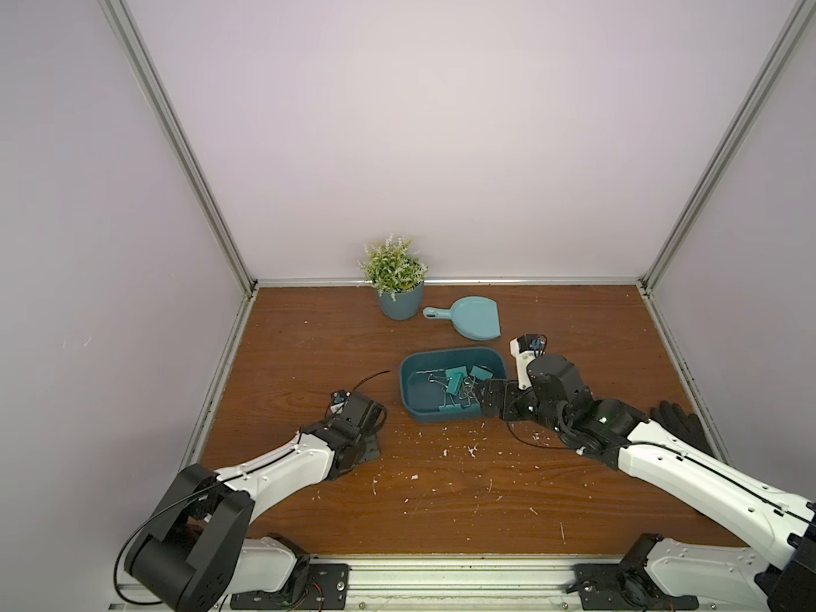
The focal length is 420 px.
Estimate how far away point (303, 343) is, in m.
1.11
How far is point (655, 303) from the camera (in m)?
1.25
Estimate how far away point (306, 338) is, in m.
1.12
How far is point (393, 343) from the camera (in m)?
1.10
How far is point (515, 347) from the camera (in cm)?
73.4
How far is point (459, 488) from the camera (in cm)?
86.1
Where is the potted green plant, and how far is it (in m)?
(391, 266), 1.029 m
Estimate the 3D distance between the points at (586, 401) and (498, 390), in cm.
15.3
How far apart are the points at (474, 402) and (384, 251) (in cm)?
42.2
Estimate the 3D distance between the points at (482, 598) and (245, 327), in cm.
86.7
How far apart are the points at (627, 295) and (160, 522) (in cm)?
118.0
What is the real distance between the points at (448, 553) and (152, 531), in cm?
52.1
